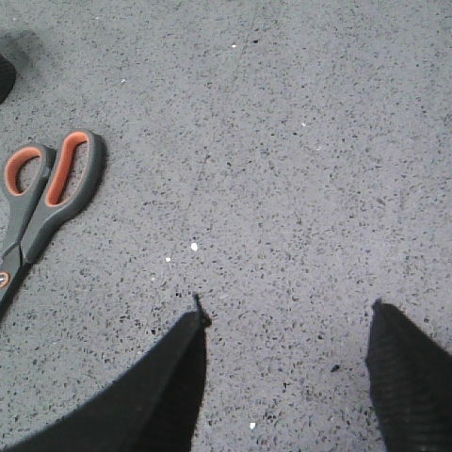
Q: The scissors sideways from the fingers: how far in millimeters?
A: left by 167
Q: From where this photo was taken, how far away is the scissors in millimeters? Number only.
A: 313
